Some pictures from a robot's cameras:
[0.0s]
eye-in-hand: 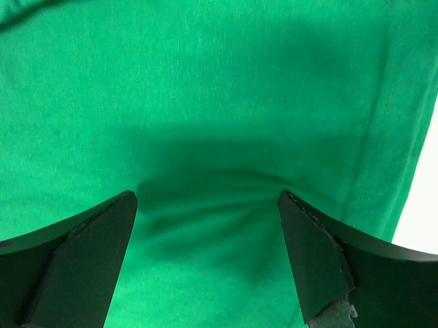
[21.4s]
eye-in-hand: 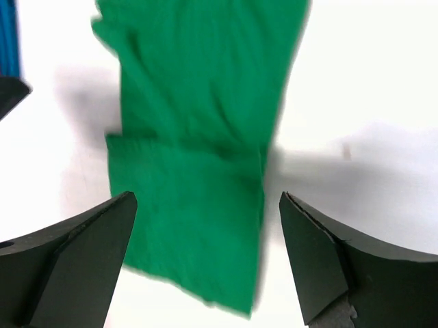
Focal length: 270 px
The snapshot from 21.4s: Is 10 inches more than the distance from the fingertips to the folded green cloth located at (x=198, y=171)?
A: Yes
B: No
A
